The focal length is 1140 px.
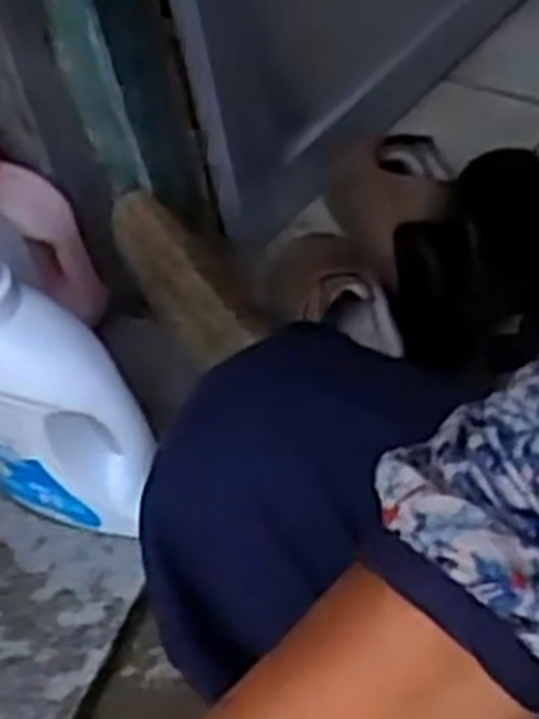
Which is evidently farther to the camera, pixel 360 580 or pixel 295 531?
pixel 295 531

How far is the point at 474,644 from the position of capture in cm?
35.2

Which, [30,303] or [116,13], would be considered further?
[116,13]

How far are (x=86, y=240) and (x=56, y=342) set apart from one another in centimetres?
21.5

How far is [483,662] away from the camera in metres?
0.354

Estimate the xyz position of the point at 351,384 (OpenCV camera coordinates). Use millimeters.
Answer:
(35, 11, 494)

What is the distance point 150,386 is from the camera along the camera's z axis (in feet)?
3.531

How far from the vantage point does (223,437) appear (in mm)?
489

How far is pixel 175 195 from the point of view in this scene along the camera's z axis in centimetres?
107.5

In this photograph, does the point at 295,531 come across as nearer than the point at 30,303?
Yes

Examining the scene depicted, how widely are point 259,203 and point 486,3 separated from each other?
1.352 feet

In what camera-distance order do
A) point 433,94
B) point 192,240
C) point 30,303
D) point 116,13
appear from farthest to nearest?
1. point 433,94
2. point 192,240
3. point 116,13
4. point 30,303

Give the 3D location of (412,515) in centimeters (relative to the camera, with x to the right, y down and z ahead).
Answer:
(4.6, 5.0, 36.2)

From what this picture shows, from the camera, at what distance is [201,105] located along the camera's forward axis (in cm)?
110.9

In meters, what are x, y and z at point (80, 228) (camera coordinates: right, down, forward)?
(-0.165, -0.111, 1.050)

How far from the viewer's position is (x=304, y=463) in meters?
0.478

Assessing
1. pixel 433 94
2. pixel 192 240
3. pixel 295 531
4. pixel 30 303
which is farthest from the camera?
pixel 433 94

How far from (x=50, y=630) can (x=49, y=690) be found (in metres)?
0.055

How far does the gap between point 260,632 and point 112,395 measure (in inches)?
17.55

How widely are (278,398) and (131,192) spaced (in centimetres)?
59.7

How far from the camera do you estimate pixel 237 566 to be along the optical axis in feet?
1.561

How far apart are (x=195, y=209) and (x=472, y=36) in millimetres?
488

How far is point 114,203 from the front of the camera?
1054 mm
